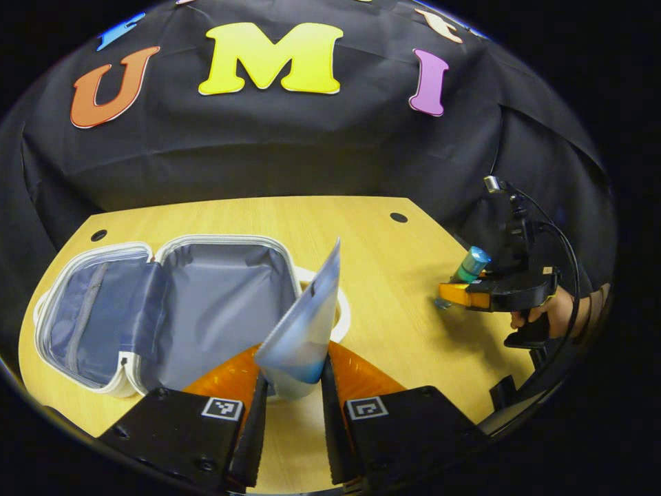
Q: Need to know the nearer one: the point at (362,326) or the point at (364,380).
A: the point at (364,380)
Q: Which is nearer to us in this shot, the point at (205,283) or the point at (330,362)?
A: the point at (330,362)
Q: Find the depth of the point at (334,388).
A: roughly 0.081 meters
